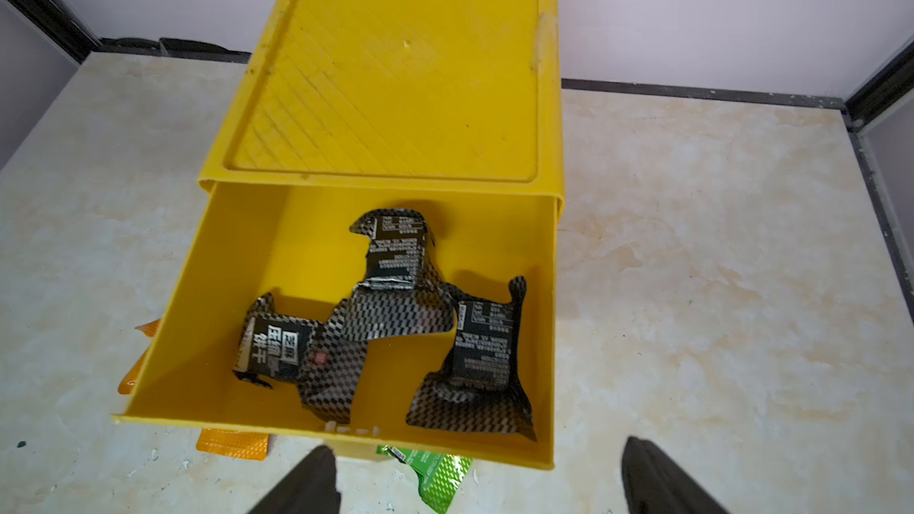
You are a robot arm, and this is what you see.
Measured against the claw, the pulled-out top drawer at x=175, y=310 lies left.
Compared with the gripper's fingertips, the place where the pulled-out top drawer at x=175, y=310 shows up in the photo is higher.
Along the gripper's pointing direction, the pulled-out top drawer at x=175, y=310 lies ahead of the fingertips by 7.9 centimetres.
